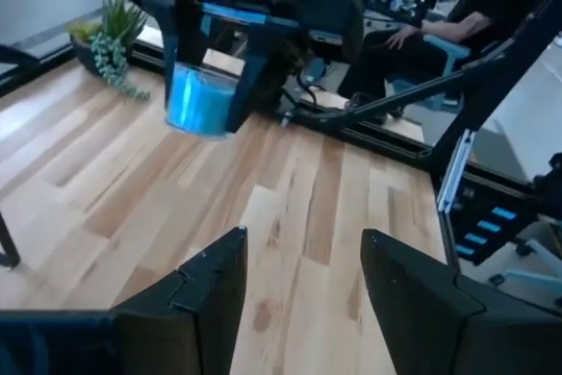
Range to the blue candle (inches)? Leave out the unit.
9.1
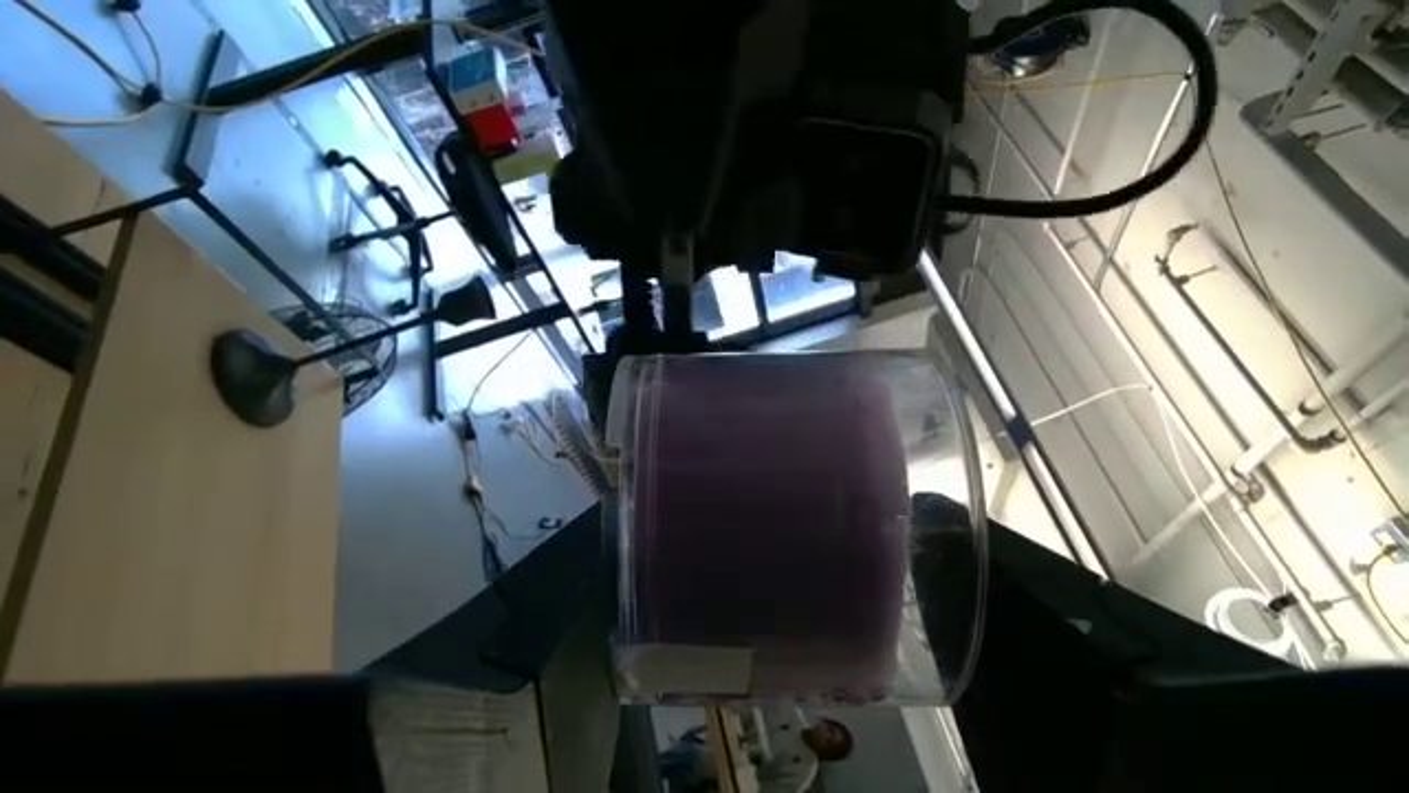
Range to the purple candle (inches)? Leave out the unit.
3.2
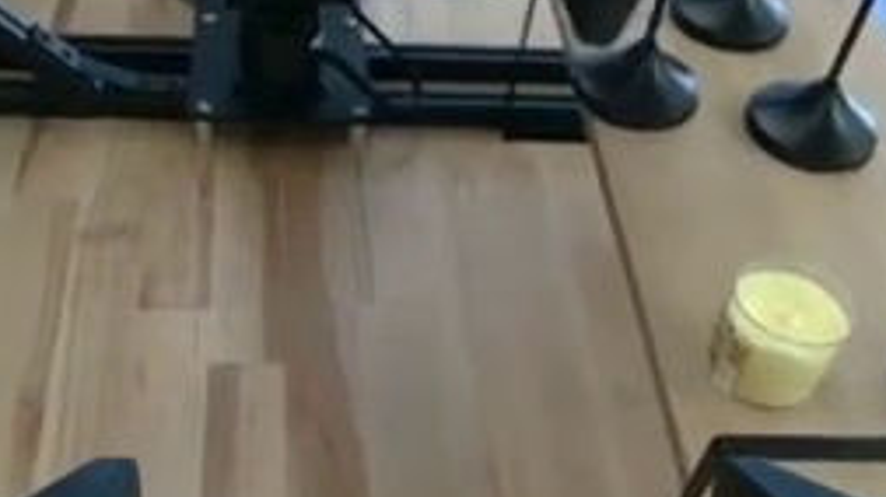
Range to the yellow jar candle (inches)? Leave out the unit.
18.1
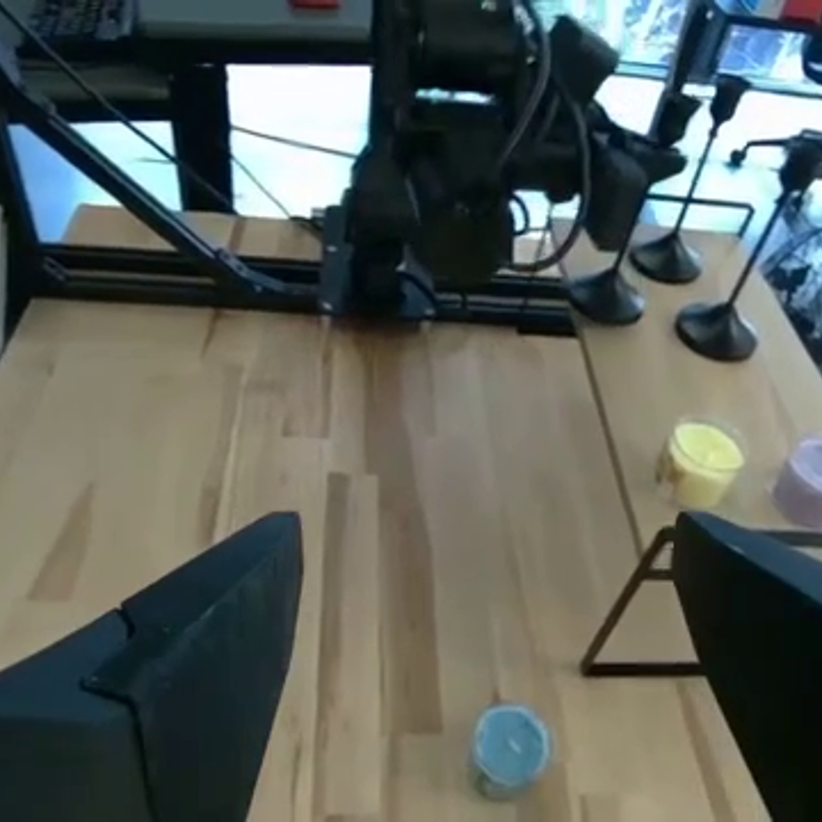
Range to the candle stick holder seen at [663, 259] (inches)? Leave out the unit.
26.6
